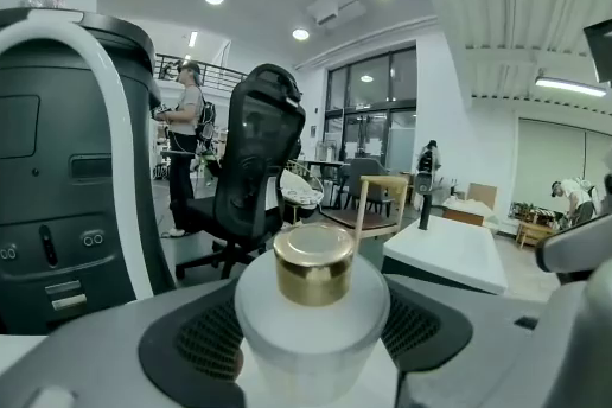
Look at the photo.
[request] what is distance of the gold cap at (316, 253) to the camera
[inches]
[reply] 2.1 inches
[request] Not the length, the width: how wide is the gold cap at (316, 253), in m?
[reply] 0.024 meters
